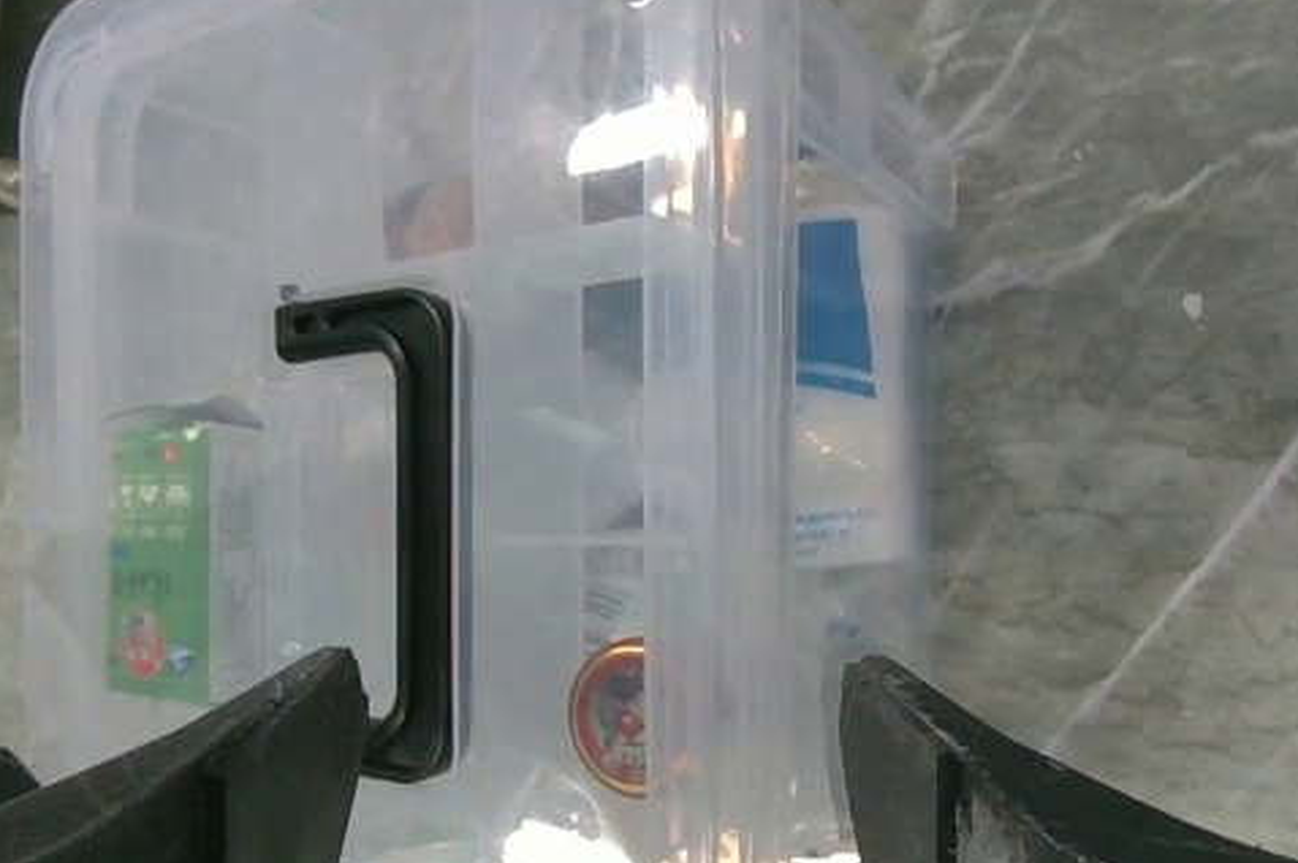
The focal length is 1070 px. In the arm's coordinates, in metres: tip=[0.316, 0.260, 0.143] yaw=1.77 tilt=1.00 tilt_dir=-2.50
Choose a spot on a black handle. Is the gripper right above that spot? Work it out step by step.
Black handle: pixel (400, 321)
Spot straight below the gripper: (622, 663)
Offset right in the picture ≈ -0.041 m
Offset up in the picture ≈ 0.051 m
Picture right, in the arm's axes = (cos(yaw), sin(yaw)) = (cos(1.77), sin(1.77)) = (-0.198, 0.980)
Picture up, in the arm's axes = (-sin(yaw), cos(yaw)) = (-0.980, -0.198)
Move = offset right · picture right + offset up · picture up = -0.041 · (-0.198, 0.980) + 0.051 · (-0.980, -0.198) = (-0.042, -0.050) m
Target = tip + move = (0.316, 0.260) + (-0.042, -0.050) = (0.274, 0.210) m
Length of the move = √((-0.042)² + (-0.050)²) = 0.065 m
Lined up (within 0.02 m)? 0.065 ≥ 0.02, so no
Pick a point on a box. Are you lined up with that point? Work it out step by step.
Box: pixel (577, 123)
Spot straight below the gripper: (622, 663)
Offset right in the picture ≈ -0.010 m
Offset up in the picture ≈ 0.077 m
Picture right, in the arm's axes = (cos(yaw), sin(yaw)) = (cos(1.77), sin(1.77)) = (-0.198, 0.980)
Picture up, in the arm's axes = (-sin(yaw), cos(yaw)) = (-0.980, -0.198)
Move = offset right · picture right + offset up · picture up = -0.010 · (-0.198, 0.980) + 0.077 · (-0.980, -0.198) = (-0.073, -0.025) m
Target = tip + move = (0.316, 0.260) + (-0.073, -0.025) = (0.243, 0.235) m
Length of the move = √((-0.073)² + (-0.025)²) = 0.077 m
Lined up (within 0.02 m)? 0.077 ≥ 0.02, so no
